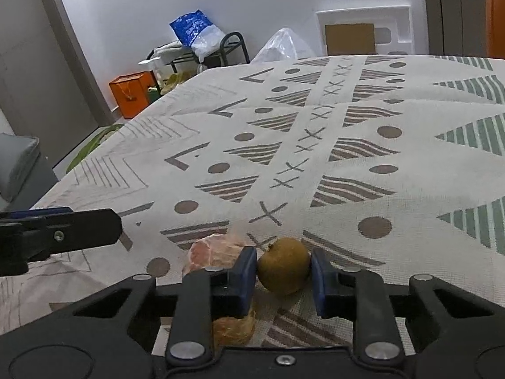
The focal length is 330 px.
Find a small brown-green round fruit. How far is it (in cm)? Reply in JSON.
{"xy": [284, 266], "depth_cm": 13.4}
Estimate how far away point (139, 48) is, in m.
2.12
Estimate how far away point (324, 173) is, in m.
0.22
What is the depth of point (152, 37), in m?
2.01
